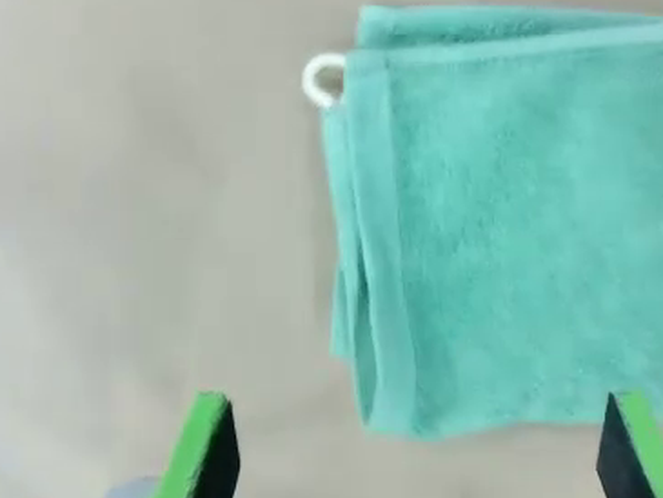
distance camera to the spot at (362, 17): 30 cm
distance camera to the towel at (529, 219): 29 cm
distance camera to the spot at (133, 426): 44 cm
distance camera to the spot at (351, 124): 31 cm
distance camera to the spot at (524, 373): 31 cm
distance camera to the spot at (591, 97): 27 cm
